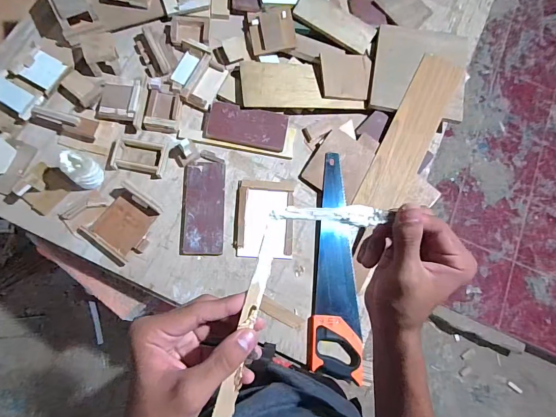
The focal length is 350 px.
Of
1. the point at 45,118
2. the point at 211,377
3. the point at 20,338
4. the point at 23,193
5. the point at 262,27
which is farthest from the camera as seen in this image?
the point at 20,338

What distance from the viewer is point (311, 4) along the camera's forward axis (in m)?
0.942

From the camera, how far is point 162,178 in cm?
83.5

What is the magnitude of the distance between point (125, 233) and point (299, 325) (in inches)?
17.74

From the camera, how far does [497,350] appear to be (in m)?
1.457

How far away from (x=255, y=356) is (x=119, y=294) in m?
0.699

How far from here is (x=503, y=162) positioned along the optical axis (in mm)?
1659

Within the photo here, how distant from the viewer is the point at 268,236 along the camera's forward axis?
0.829m

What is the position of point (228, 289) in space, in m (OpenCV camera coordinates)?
(-0.114, 0.186, 0.787)

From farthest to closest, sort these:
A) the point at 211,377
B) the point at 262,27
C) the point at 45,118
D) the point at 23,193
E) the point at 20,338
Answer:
the point at 20,338 → the point at 262,27 → the point at 45,118 → the point at 23,193 → the point at 211,377

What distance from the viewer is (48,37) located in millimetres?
887

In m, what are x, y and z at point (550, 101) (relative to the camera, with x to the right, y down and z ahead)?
(1.323, -0.515, 1.768)

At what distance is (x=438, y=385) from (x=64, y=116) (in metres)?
1.628

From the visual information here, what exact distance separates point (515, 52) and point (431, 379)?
1.666 meters

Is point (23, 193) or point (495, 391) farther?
point (495, 391)

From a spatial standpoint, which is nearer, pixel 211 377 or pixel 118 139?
pixel 211 377

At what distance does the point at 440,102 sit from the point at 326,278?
1.755 feet

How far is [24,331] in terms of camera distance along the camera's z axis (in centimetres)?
137.6

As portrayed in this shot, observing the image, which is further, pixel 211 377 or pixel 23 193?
pixel 23 193

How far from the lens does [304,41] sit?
0.922 m

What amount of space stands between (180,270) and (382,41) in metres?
0.787

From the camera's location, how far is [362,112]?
92.4 centimetres

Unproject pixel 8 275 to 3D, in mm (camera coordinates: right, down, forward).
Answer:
(-1138, 285, 1418)
